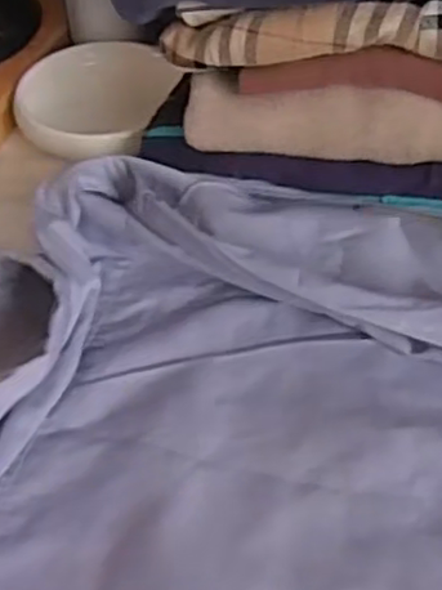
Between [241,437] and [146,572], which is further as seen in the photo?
[241,437]

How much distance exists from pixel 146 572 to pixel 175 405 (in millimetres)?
83

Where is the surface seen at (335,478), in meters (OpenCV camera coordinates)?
(0.054, 0.085, 0.384)

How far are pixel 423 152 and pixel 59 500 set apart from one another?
263mm

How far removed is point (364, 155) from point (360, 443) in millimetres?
164

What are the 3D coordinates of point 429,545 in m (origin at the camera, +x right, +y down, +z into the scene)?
(0.092, 0.110, 0.362)

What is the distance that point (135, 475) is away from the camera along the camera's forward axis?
39.5 centimetres

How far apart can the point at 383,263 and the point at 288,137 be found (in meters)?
0.090

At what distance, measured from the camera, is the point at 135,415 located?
0.414 meters

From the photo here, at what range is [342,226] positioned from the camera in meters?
0.447

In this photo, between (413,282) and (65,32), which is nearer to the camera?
(413,282)

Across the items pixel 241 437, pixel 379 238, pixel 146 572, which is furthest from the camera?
pixel 379 238

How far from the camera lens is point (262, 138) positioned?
456 millimetres

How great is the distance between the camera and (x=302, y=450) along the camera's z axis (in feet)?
1.294

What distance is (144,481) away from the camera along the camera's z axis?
0.393 metres

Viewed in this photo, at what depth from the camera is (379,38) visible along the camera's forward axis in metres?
0.392

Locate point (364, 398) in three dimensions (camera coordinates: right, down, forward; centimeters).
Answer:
(7.2, 5.2, 40.9)

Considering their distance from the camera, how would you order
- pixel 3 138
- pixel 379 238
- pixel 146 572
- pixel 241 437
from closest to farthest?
pixel 146 572, pixel 241 437, pixel 379 238, pixel 3 138

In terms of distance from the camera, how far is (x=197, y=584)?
1.174 feet

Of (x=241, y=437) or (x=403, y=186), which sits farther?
(x=403, y=186)

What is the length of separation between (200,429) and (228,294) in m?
0.089

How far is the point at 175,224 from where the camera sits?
445 mm

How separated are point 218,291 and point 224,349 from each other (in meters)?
0.045
